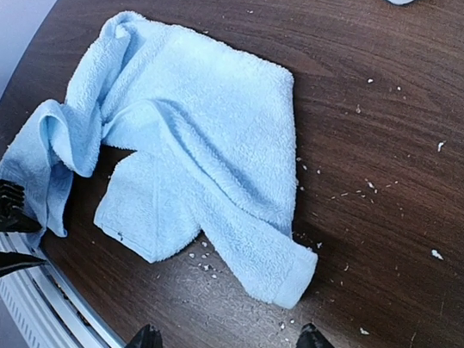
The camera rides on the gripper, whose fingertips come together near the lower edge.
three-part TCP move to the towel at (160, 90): Left by 0.058 m, up by 0.063 m, forward by 0.196 m.
